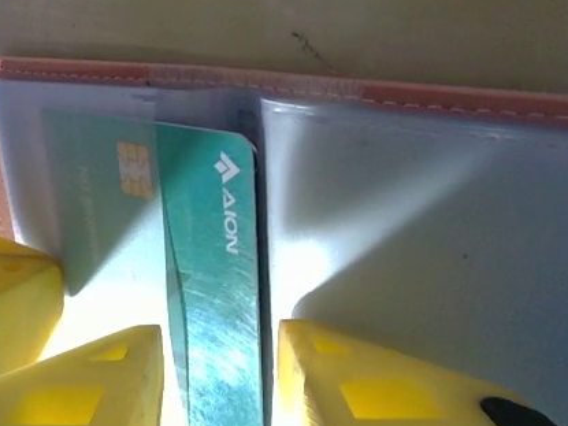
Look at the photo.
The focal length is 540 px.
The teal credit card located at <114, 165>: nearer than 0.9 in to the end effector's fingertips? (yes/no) no
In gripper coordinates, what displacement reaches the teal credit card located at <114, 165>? 0.9 in to the left, 0.8 in up, 1.1 in forward
